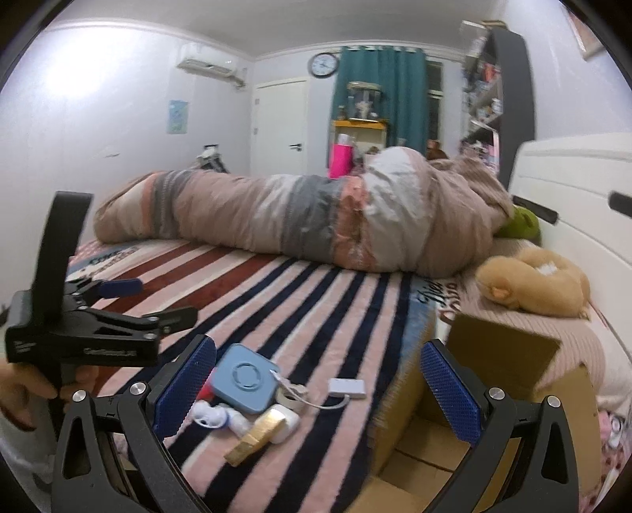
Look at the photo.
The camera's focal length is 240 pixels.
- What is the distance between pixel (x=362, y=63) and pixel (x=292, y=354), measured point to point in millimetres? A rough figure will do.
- roughly 3283 mm
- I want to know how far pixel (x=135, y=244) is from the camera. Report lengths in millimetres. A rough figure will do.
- roughly 774 mm
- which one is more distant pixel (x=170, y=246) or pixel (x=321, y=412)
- pixel (x=170, y=246)
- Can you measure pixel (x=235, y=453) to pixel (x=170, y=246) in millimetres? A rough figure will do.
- roughly 778 mm
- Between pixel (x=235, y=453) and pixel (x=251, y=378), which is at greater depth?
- pixel (x=251, y=378)
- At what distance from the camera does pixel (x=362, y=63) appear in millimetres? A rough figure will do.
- roughly 2152 mm
